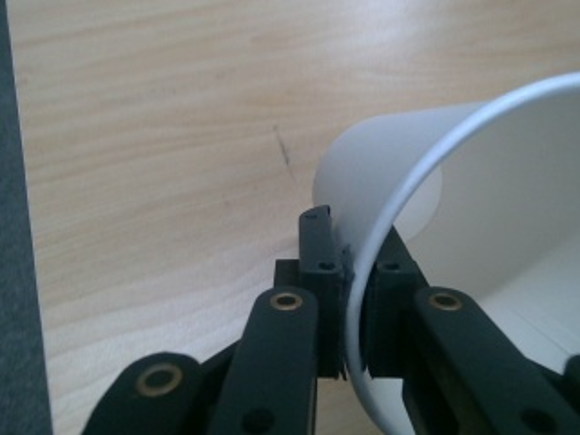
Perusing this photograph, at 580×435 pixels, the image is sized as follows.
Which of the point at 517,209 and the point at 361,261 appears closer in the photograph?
the point at 361,261

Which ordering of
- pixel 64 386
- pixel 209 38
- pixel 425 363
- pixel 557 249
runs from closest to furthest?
pixel 425 363 < pixel 557 249 < pixel 64 386 < pixel 209 38

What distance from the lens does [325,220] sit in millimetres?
105

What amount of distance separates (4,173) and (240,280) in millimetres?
1073

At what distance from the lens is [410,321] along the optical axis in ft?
0.241

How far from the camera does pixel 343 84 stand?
0.273m

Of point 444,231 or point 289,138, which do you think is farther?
point 289,138

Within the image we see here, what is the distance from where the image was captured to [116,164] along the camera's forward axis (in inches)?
9.49

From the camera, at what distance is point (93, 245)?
0.218 m

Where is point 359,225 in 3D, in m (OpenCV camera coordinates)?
(0.015, 0.002, 0.087)

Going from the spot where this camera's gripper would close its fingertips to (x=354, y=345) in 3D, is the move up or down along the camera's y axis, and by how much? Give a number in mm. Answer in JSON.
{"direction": "down", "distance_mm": 19}

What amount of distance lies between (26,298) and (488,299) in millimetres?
1006

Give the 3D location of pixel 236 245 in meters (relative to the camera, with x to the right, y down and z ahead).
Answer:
(-0.030, 0.016, 0.220)

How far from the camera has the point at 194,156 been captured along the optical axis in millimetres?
245

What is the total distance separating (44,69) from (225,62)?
123 millimetres

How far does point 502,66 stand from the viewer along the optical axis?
0.286 meters

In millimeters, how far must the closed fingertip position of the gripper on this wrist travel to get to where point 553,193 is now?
89

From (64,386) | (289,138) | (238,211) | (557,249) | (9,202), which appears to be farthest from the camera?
(9,202)

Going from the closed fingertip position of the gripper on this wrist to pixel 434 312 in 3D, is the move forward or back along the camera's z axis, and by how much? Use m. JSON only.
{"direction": "back", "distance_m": 0.044}

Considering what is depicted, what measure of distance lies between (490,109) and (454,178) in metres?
0.119

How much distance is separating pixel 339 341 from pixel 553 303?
11.2 cm

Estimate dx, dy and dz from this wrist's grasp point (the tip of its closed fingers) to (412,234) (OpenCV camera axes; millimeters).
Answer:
(52, 2, 93)

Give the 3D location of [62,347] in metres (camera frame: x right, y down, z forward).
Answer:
(-0.112, 0.064, 0.195)

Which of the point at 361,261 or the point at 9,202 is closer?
the point at 361,261

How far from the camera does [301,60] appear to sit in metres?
0.282

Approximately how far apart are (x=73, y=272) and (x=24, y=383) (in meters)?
0.821

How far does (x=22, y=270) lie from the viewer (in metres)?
0.919
